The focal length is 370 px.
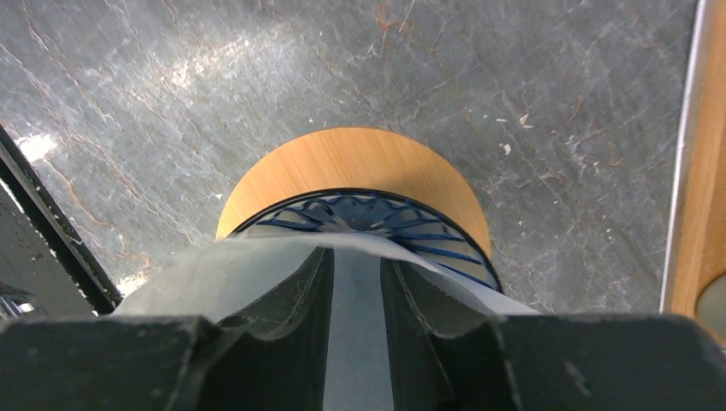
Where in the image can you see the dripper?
(377, 214)

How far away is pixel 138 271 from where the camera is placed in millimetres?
316

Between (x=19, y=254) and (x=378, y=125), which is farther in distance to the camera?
(x=19, y=254)

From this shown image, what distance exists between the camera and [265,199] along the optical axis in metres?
0.151

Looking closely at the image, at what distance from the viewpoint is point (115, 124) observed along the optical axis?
0.927 feet

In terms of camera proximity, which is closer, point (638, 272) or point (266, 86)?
point (266, 86)

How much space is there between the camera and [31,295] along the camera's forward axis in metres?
0.317

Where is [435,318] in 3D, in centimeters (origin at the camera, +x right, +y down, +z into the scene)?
(1.5, 2.3, 7.5)

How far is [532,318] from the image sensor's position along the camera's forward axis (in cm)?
3.4

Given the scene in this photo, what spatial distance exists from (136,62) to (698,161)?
436 millimetres

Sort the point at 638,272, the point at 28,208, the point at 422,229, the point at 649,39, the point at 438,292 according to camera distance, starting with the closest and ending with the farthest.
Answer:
the point at 438,292 → the point at 422,229 → the point at 649,39 → the point at 28,208 → the point at 638,272

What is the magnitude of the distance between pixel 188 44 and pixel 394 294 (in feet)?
0.849

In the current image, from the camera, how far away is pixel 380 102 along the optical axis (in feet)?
0.923

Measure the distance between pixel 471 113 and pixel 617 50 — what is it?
0.117 m

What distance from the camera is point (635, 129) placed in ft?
0.951

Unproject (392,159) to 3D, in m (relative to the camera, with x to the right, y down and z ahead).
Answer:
(0.012, -0.019, 0.148)

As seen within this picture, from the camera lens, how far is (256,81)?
276 mm

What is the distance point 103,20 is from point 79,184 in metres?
0.127
